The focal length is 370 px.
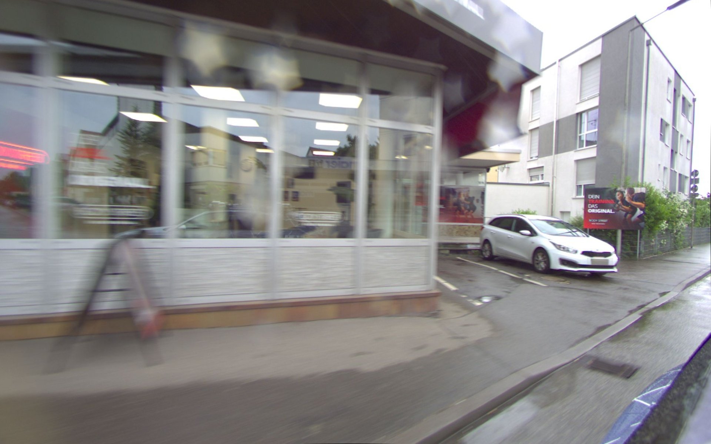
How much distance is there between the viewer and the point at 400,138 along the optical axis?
6889 mm

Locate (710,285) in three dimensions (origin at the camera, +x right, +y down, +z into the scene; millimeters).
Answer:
(8241, 1501, 8423)

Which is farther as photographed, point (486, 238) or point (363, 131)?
point (486, 238)

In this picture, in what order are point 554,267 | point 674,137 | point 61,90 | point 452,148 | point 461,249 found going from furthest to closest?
point 674,137, point 461,249, point 554,267, point 452,148, point 61,90

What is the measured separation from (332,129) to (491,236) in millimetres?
8815

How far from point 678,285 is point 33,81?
1164cm

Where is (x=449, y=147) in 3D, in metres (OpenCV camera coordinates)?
(2.07, -1.43, 7.73)

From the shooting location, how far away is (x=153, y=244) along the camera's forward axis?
386 centimetres

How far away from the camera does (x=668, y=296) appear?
23.2ft

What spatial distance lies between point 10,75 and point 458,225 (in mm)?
14729

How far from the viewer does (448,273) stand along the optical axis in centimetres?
853

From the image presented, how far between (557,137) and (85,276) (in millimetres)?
27318

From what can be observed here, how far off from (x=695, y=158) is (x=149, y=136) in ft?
130

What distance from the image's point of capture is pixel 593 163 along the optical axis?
22.0m

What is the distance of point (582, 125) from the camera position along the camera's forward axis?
22934 mm

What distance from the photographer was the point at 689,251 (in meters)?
16.5

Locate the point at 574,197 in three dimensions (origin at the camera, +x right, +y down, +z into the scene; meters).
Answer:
(14.08, -1.22, 23.09)

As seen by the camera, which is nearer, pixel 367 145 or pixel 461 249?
pixel 367 145

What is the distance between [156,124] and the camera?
8.07 meters

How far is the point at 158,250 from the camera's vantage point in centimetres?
390

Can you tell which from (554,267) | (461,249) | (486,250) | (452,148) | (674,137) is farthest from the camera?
(674,137)

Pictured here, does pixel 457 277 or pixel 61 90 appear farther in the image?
pixel 457 277

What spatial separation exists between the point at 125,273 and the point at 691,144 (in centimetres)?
3946
